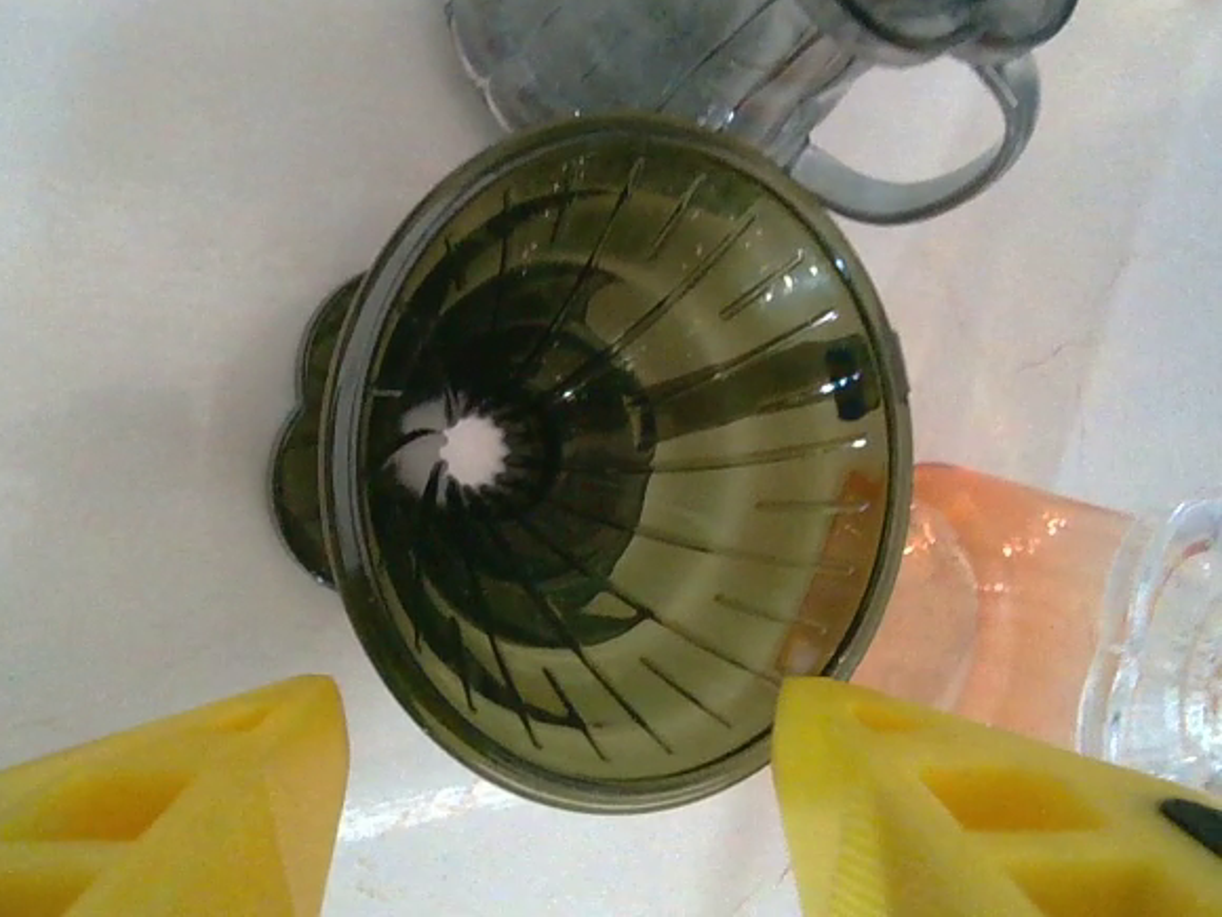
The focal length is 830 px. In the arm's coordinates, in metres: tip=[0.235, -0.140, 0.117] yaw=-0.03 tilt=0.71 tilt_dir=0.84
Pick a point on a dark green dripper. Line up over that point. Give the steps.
Dark green dripper: at (612, 454)
Spot straight below the gripper: (465, 668)
Error right in the image ≈ 0.055 m
Error up in the image ≈ 0.032 m
Image right, in the arm's axes = (cos(yaw), sin(yaw)) = (cos(-0.03), sin(-0.03)) = (1.000, -0.030)
Image up, in the arm's axes = (-sin(yaw), cos(yaw)) = (0.030, 1.000)
Move = error right × image right + error up × image up = 0.055 × (1.000, -0.030) + 0.032 × (0.030, 1.000) = (0.056, 0.030) m
Goal = tip + move = (0.235, -0.140) + (0.056, 0.030) = (0.291, -0.110) m
Length of the move = √(0.056² + 0.030²) = 0.064 m
Lined up to begin with (within 0.02 m)? 0.064 ≥ 0.02, so no
